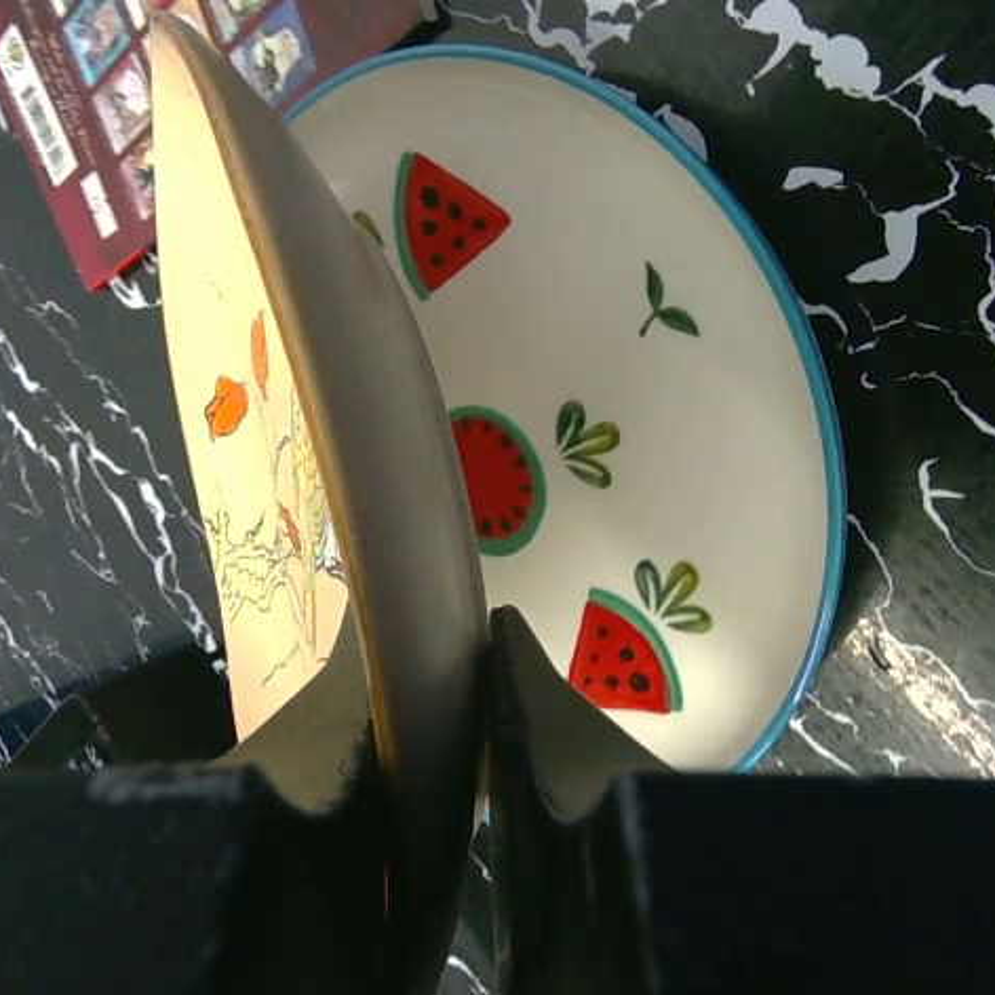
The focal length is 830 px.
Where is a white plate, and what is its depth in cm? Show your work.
Pixel: (631, 310)
Edges: (476, 49), (766, 746)
Size in pixels = sqrt((766 - 476)^2 + (746 - 49)^2) = 755 px
Real size ≈ 16.4 cm
Distance = focal length * real size / size in pixels = 830 * 16.4 / 755 = 18.0 cm
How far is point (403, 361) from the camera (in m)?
0.113
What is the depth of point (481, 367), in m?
0.209
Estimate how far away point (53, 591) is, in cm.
45.6
